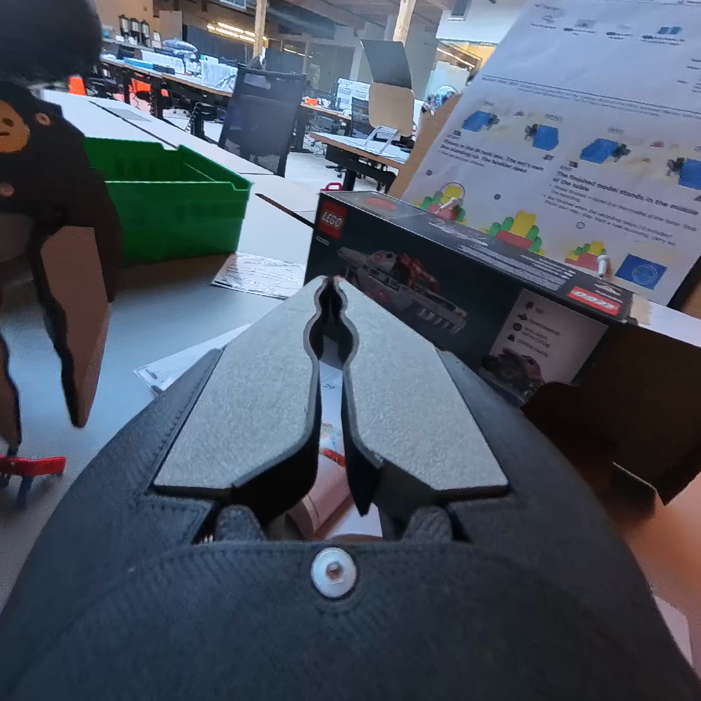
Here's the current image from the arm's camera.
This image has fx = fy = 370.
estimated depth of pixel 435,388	8.7 cm.
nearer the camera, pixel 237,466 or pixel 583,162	Pixel 237,466.
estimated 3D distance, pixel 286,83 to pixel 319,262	150.6 cm.
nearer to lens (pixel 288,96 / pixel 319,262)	Pixel 319,262.
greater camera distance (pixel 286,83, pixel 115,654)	Pixel 286,83.
